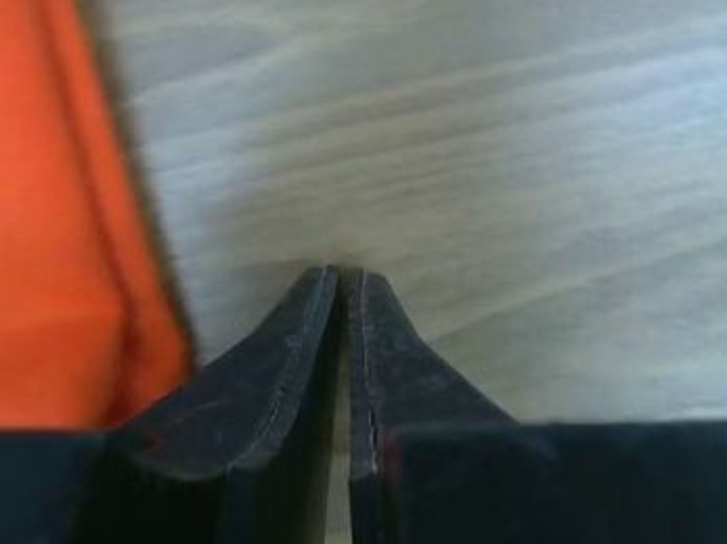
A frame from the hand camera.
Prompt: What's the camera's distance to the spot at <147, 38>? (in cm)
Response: 14.3cm

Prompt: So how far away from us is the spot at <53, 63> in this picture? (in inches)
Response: 5.3in

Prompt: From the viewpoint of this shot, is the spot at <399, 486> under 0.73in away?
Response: no

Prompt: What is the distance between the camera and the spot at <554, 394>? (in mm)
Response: 158mm

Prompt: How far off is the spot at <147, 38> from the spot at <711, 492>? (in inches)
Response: 5.2in

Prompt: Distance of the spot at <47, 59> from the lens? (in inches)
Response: 5.3in

